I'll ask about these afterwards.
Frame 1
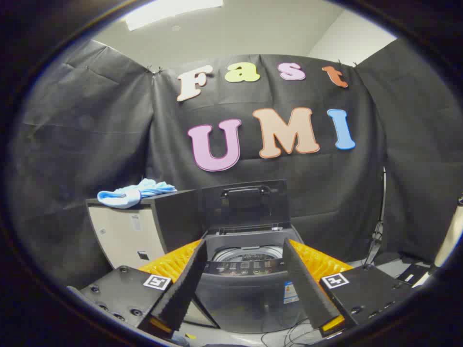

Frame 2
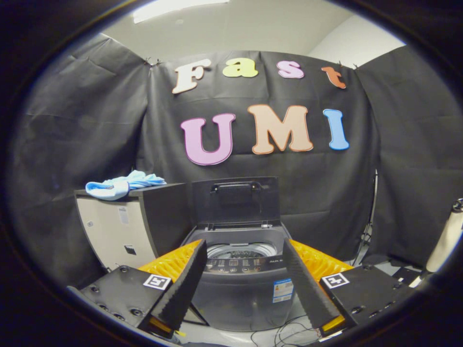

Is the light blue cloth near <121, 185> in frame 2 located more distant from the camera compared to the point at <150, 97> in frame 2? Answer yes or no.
no
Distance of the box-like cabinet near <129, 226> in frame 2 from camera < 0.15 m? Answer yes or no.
no
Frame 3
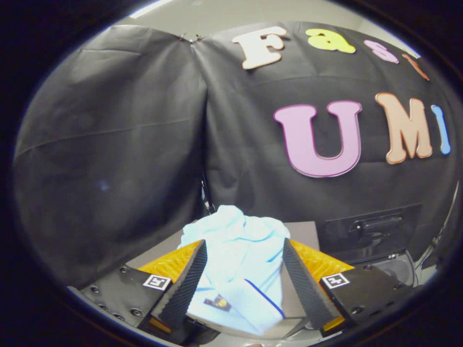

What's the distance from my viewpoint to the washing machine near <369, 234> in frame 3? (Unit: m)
Approximately 0.277 m.
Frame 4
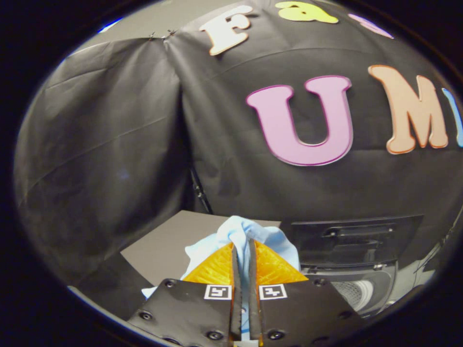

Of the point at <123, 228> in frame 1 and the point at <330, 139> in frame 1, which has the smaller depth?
The point at <123, 228> in frame 1, by the look of it.
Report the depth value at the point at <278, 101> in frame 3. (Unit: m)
Looks like 0.505 m.
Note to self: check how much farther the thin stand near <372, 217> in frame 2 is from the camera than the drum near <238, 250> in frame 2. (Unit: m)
It's 0.178 m farther away.
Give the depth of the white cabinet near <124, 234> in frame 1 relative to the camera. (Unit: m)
0.363 m or so.
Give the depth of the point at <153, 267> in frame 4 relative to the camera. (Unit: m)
Around 0.269 m.
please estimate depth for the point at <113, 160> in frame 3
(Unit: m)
It's 0.338 m away.
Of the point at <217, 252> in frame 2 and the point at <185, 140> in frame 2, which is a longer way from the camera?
the point at <185, 140> in frame 2
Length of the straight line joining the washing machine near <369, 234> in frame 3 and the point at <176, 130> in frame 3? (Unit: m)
Somewhere around 0.712 m.
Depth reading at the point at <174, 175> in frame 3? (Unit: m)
Looks like 0.494 m.
